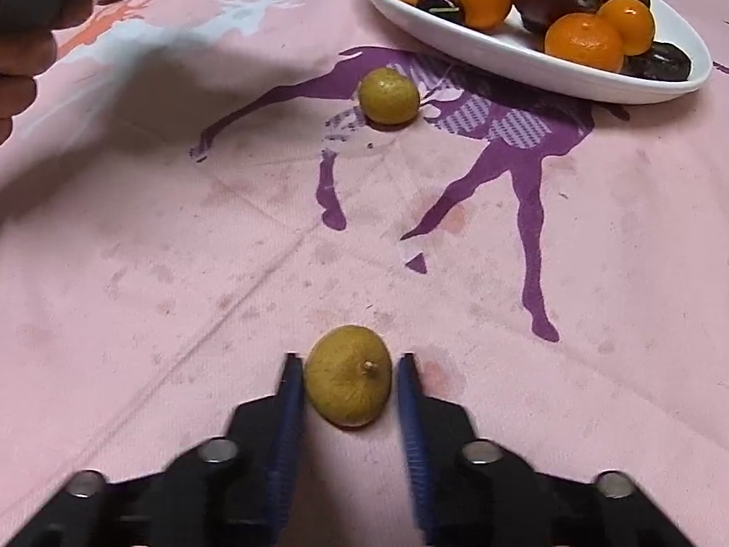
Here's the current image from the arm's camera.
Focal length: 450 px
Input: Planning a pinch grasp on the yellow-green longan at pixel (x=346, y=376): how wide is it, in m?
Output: Somewhere near 0.023 meters.
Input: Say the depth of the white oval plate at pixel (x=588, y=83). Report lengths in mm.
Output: 175 millimeters from the camera.
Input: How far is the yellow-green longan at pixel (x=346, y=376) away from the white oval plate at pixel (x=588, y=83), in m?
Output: It's about 0.169 meters.
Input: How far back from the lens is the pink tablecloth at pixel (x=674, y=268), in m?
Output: Maybe 0.144 meters.
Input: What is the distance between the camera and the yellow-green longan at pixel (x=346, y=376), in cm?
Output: It's about 10.9 centimeters away.
